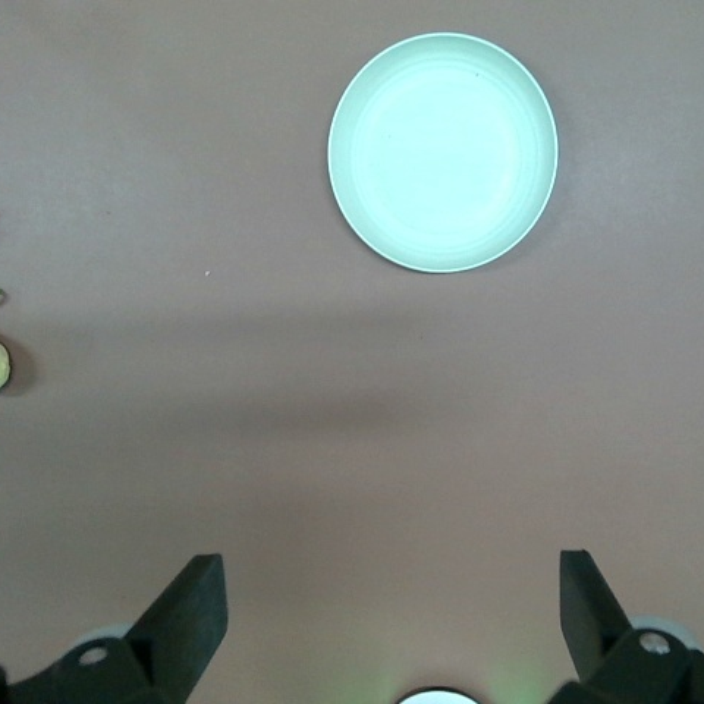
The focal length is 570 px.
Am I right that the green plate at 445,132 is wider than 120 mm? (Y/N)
Y
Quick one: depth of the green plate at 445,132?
568 mm
